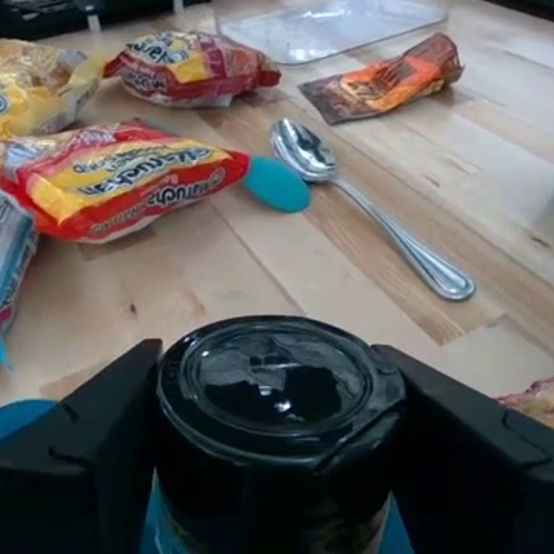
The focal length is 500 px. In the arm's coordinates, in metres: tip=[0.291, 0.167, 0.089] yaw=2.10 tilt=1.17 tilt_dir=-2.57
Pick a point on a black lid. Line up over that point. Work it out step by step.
Black lid: pixel (277, 391)
Where the gripper would land: (270, 364)
Offset right in the image ≈ 0.001 m
Offset up in the image ≈ -0.019 m
Image right, in the arm's axes = (cos(yaw), sin(yaw)) = (cos(2.10), sin(2.10)) = (-0.505, 0.863)
Image up, in the arm's axes = (-sin(yaw), cos(yaw)) = (-0.863, -0.505)
Move = offset right × image right + offset up × image up = 0.001 × (-0.505, 0.863) + (-0.019) × (-0.863, -0.505) = (0.016, 0.010) m
New position = tip + move = (0.291, 0.167) + (0.016, 0.010) = (0.307, 0.177) m
Length of the move = √(0.016² + 0.010²) = 0.019 m
Lined up before moving (within 0.02 m)? 0.019 < 0.02, so yes
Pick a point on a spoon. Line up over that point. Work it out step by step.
Spoon: pixel (302, 151)
Where the gripper would land: (270, 364)
Offset right in the image ≈ 0.035 m
Offset up in the image ≈ 0.238 m
Image right, in the arm's axes = (cos(yaw), sin(yaw)) = (cos(2.10), sin(2.10)) = (-0.505, 0.863)
Image up, in the arm's axes = (-sin(yaw), cos(yaw)) = (-0.863, -0.505)
Move = offset right × image right + offset up × image up = 0.035 × (-0.505, 0.863) + 0.238 × (-0.863, -0.505) = (-0.223, -0.090) m
New position = tip + move = (0.291, 0.167) + (-0.223, -0.090) = (0.068, 0.077) m
Length of the move = √((-0.223)² + (-0.090)²) = 0.240 m
Lined up before moving (within 0.02 m)? 0.240 ≥ 0.02, so no
